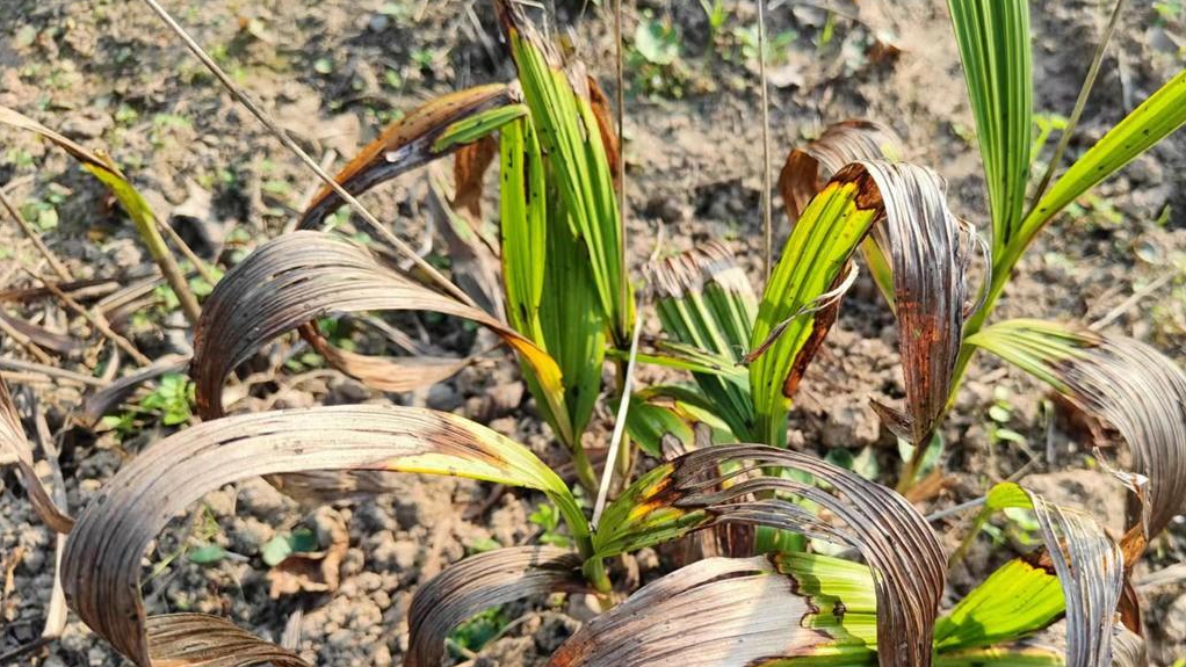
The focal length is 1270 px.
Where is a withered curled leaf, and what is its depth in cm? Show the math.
Location: (311, 296)
Endpoints: (202, 310), (554, 363)
Span in the image = √((554 − 202)² + (363 − 310)²) = 356 px
Real span ≈ 18.0 cm
Depth = focal length × real span / span in the image = 1270 × 18.0 / 356 = 64.2 cm
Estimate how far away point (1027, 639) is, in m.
0.727
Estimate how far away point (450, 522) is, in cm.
87.4
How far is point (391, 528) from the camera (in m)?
0.870
